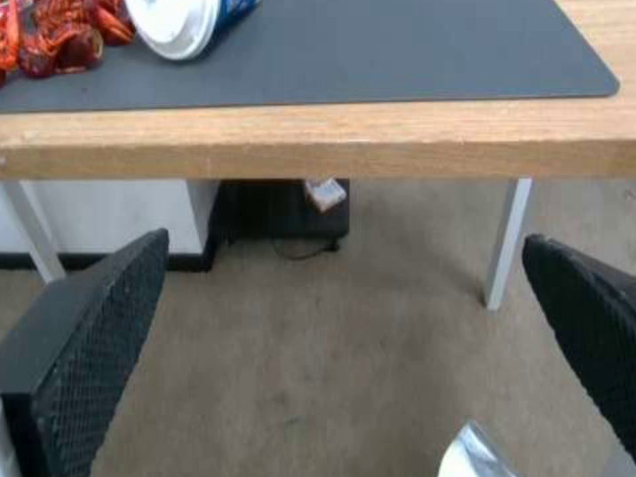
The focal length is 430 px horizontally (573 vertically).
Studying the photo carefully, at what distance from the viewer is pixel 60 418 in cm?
7.1

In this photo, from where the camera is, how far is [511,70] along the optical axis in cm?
28.7

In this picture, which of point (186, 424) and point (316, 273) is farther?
point (316, 273)

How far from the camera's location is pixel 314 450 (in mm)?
918

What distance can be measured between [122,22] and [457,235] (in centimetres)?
110.5

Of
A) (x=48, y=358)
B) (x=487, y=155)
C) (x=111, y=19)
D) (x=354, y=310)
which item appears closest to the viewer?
(x=48, y=358)

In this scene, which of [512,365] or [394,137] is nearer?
[394,137]

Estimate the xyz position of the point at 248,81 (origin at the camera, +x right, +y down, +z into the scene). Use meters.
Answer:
(-0.051, -0.086, 0.312)

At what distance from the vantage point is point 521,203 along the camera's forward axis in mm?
952

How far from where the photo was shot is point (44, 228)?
1202 mm

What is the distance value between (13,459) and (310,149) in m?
0.21

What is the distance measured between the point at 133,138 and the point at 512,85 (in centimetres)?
24.5

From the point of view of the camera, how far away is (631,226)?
129.2cm

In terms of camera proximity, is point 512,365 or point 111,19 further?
point 512,365

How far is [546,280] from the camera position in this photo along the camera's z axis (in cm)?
11.1

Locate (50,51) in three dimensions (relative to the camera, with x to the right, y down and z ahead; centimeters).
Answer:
(-21.1, -11.0, 32.8)

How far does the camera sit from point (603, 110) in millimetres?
249

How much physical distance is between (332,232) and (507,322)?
48.8 centimetres

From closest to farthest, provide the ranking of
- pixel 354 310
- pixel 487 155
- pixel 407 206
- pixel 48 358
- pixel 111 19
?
1. pixel 48 358
2. pixel 487 155
3. pixel 111 19
4. pixel 354 310
5. pixel 407 206

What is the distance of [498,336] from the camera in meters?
1.07

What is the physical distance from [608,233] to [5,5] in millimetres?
1461

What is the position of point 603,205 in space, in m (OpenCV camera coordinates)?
(0.890, -0.077, 1.355)
